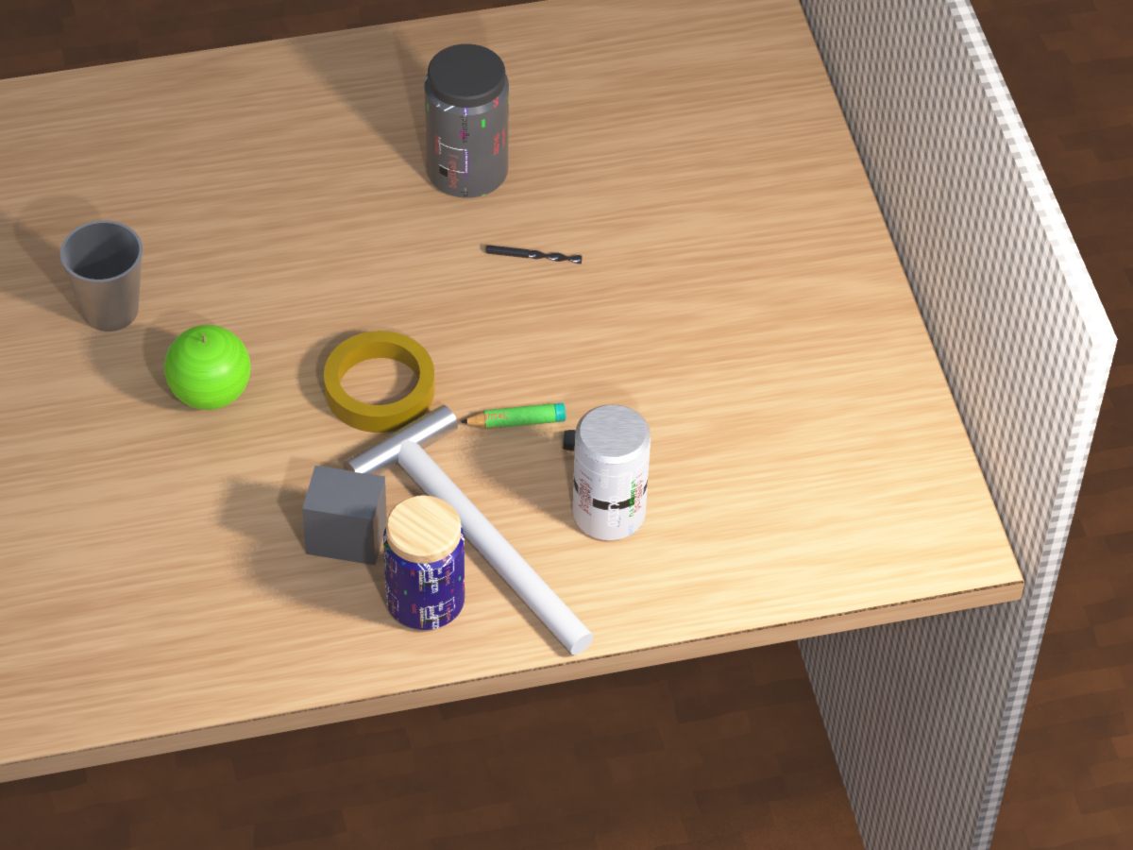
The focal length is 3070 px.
The distance from the camera to the jar near (x=466, y=121) is 9.6 ft.
From the lens, the block near (x=345, y=515) is about 8.8 ft away.
The depth of the marker near (x=518, y=416) is 9.3 ft.
